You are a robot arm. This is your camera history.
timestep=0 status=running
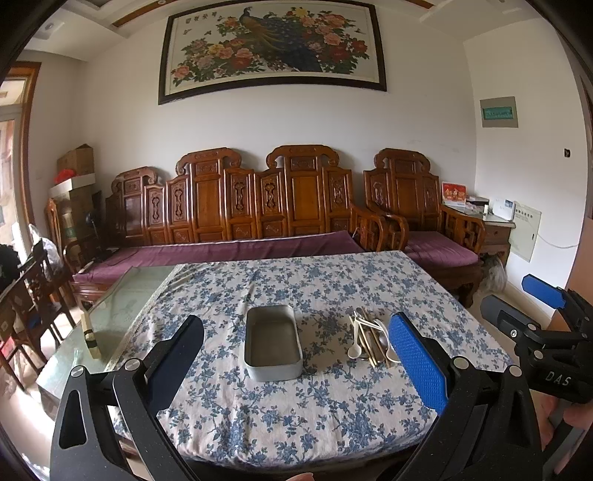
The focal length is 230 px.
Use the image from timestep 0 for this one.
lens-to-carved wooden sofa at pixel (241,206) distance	156.3 cm
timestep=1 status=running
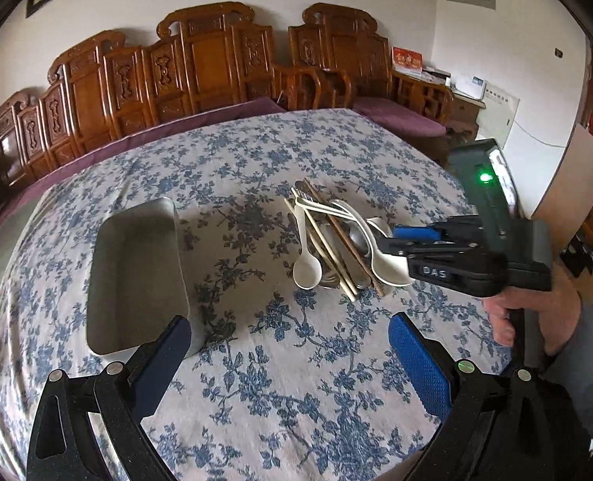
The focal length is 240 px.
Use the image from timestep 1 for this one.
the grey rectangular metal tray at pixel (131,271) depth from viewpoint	26.5 cm
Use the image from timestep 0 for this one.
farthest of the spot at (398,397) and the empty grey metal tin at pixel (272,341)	the empty grey metal tin at pixel (272,341)
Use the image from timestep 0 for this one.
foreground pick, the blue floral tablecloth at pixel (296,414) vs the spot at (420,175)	the blue floral tablecloth at pixel (296,414)
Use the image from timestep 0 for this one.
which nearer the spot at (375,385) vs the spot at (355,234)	the spot at (375,385)
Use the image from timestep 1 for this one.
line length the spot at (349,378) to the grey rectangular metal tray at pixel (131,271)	28.8 cm
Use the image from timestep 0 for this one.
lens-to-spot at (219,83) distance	129.0 cm
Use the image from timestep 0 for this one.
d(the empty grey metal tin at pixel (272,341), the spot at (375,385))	26.7 cm
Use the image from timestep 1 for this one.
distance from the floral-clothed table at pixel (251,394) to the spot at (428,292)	22.9 cm
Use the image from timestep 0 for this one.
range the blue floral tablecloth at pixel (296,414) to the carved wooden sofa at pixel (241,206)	141.9 cm
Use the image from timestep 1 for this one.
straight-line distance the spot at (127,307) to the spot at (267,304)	17.1 cm
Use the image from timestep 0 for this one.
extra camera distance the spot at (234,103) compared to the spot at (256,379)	95.9 cm
